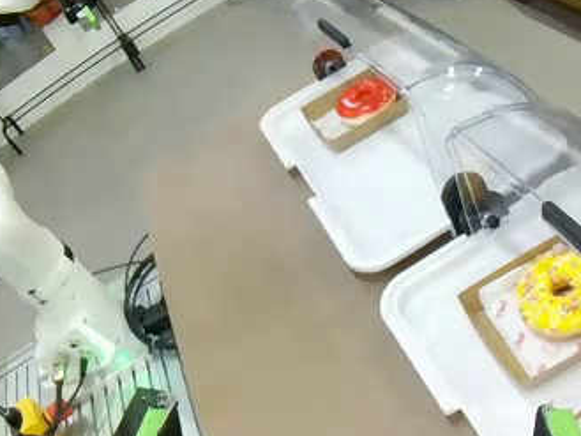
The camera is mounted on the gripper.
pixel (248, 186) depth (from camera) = 98 centimetres
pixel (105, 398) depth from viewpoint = 102 centimetres
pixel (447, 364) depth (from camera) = 61 centimetres
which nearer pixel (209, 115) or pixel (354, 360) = Pixel (354, 360)
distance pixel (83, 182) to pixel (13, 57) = 135 centimetres
